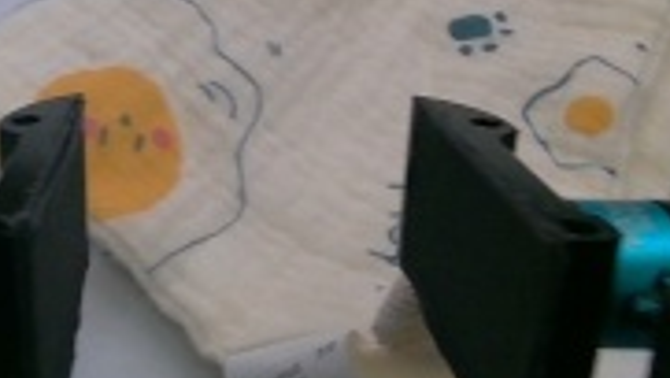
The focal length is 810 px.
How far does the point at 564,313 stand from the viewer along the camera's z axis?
7.8cm

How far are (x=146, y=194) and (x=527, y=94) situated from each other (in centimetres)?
9.8

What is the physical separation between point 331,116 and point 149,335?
6.9cm

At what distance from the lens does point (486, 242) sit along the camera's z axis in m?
0.089

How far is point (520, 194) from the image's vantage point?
3.38 inches

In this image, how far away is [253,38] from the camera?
7.86 inches

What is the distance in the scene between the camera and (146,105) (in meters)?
0.179

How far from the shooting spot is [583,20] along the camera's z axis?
22.8cm

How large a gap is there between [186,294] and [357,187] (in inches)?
1.85

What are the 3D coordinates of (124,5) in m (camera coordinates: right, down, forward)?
(-0.051, -0.045, 0.189)

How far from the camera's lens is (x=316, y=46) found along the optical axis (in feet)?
0.679

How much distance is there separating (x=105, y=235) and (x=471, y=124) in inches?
3.60

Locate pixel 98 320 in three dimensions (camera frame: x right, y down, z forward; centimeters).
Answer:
(-4.9, 2.8, 16.4)

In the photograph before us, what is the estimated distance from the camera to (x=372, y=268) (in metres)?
0.175

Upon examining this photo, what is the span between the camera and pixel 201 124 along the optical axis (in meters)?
0.184

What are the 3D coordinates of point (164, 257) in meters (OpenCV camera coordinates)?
(-0.036, 0.014, 0.167)
